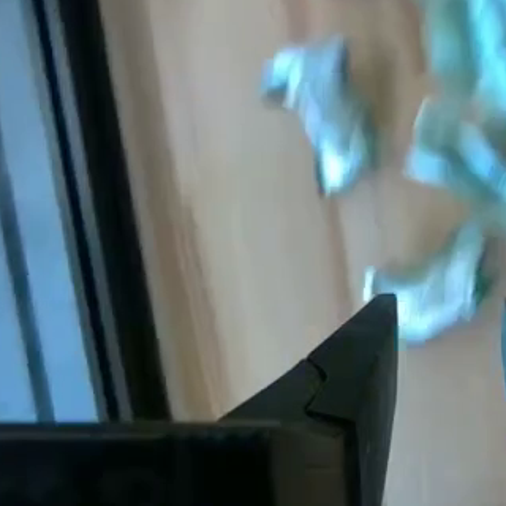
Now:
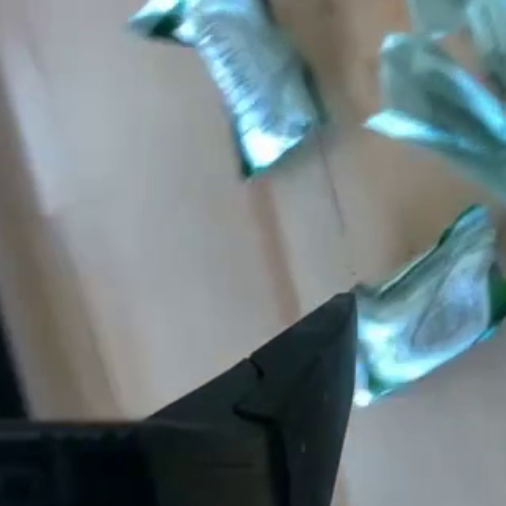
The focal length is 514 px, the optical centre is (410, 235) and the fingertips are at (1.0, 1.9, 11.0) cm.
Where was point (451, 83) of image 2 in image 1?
[459, 142]
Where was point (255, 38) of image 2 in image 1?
[334, 101]
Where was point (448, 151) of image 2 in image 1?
[455, 185]
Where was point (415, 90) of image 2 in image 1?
[436, 145]
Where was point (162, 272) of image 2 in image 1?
[258, 250]
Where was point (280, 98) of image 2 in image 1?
[348, 143]
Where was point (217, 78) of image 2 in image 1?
[308, 125]
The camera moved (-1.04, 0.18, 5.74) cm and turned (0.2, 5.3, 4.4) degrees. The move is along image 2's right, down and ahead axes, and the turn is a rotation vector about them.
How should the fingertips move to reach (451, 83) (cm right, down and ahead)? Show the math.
In image 1: (459, 142)
Lens distortion: small
Corrected for the turn = (459, 142) rotated by (-0.2, -5.3, -4.4) degrees = (404, 143)
Parallax in y = 143 - 83 = 60 px
Pixels from centre = 143 - 235 = -92 px
Depth = (focal length * move down - pixels from centre * move ahead) / parallax = (514 * 0.18 - (-92) * 5.74) / 60 = (92.52 - (-528.08)) / 60 = 620.6 / 60 = 10.3 cm
Right of the camera = (x - centre x) * depth / focal length = (451 - 410) * 10.3 / 514 = 0.8 cm
Down from the camera = (y - centre y) * depth / focal length = (83 - 235) * 10.3 / 514 = -3.0 cm
Offset = (right, down, depth) - fingertips = (0.8, -3.0, 10.3) - (1.0, 1.9, 11.0) = (-0.2, -4.9, -0.7) cm
Between the fingers? no
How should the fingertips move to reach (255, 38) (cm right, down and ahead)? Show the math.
In image 1: (334, 101)
Lens distortion: small
Corrected for the turn = (334, 101) rotated by (-0.2, -5.3, -4.4) degrees = (274, 109)
Parallax in y = 109 - 38 = 71 px
Pixels from centre = 109 - 235 = -126 px
Depth = (focal length * move down - pixels from centre * move ahead) / parallax = (514 * 0.18 - (-126) * 5.74) / 71 = (92.52 - (-723.24)) / 71 = 815.76 / 71 = 11.5 cm
Right of the camera = (x - centre x) * depth / focal length = (255 - 410) * 11.5 / 514 = -3.5 cm
Down from the camera = (y - centre y) * depth / focal length = (38 - 235) * 11.5 / 514 = -4.4 cm
Offset = (right, down, depth) - fingertips = (-3.5, -4.4, 11.5) - (1.0, 1.9, 11.0) = (-4.5, -6.3, 0.5) cm
Between the fingers? no
